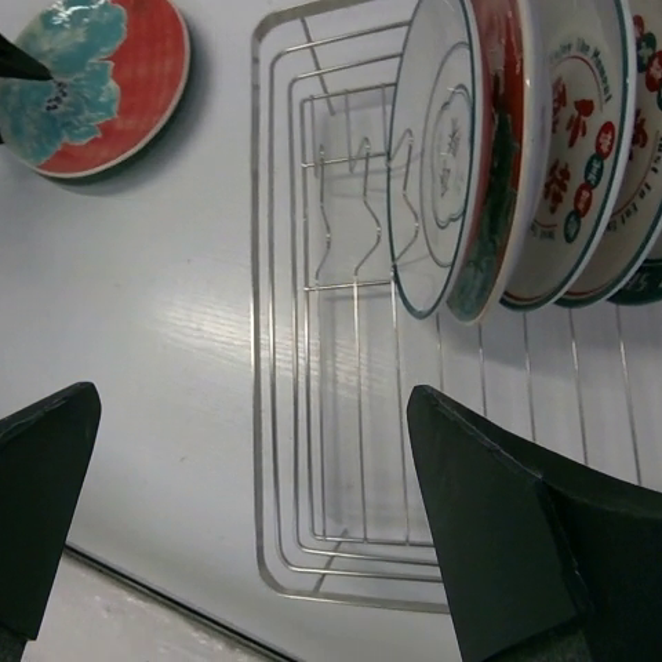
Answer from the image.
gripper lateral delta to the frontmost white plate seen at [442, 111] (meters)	0.11 right
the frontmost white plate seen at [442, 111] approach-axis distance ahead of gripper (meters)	0.24
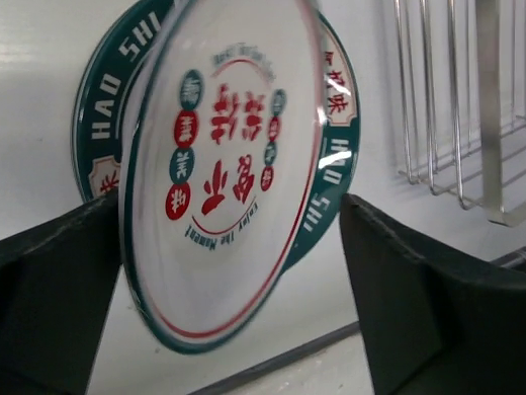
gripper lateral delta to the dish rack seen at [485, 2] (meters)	0.16 right
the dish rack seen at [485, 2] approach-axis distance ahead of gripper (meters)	0.16
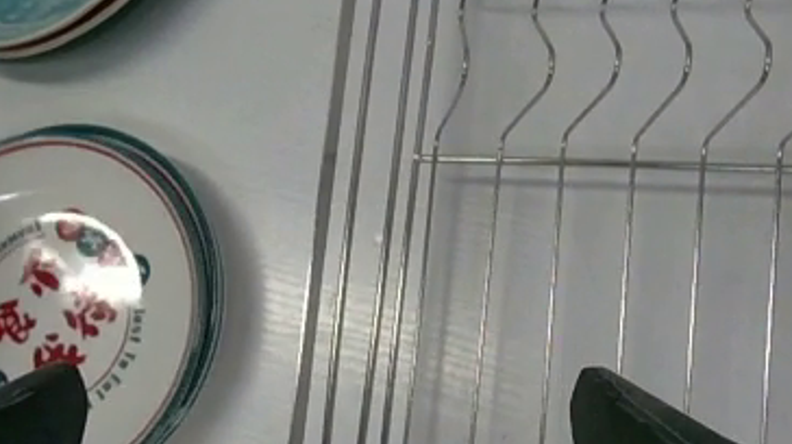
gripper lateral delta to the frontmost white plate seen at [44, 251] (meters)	0.17 left
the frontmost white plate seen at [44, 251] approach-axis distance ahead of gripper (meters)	0.23
